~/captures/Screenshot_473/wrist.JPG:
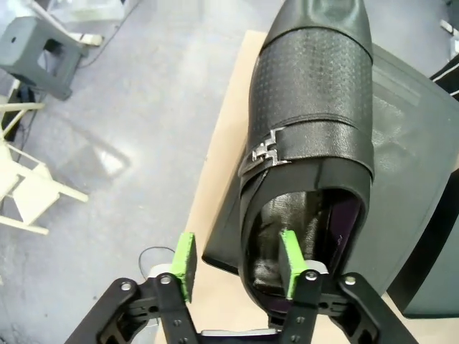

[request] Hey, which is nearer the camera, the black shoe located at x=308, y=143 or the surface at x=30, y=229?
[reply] The black shoe located at x=308, y=143.
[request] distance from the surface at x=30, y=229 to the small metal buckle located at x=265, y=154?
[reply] ~151.1 cm.
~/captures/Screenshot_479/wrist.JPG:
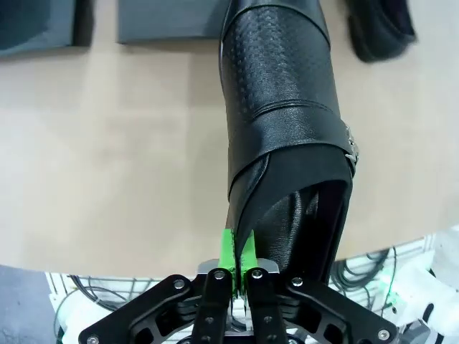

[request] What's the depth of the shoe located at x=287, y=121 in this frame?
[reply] ~11.7 cm.
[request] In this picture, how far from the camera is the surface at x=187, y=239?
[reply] ~33.2 cm.
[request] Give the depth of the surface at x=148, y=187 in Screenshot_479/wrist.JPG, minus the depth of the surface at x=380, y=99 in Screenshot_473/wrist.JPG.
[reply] 12.1 cm.
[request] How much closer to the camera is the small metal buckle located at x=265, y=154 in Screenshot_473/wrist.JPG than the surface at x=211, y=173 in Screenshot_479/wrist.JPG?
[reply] 17.7 cm.
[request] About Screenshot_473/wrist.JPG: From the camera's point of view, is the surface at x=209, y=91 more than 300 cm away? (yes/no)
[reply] No.
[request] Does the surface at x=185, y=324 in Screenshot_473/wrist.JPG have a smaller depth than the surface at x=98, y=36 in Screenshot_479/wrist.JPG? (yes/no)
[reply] Yes.
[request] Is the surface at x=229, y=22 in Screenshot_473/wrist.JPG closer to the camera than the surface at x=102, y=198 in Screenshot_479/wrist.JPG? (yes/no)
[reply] No.
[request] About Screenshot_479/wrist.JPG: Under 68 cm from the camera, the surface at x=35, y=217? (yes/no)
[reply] Yes.
